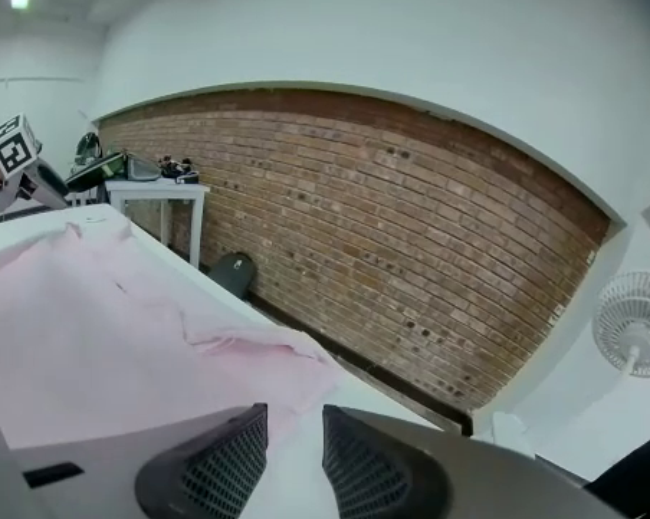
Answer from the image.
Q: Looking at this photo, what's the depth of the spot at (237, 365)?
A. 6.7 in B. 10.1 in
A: A. 6.7 in
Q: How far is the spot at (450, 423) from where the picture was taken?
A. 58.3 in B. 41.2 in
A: B. 41.2 in
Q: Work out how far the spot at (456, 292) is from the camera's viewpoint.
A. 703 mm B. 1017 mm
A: B. 1017 mm
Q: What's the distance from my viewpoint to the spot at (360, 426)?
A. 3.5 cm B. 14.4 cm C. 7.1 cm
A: C. 7.1 cm
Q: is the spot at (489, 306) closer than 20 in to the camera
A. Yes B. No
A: B. No
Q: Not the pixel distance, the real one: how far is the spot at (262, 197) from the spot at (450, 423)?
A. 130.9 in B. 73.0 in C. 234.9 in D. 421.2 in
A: B. 73.0 in
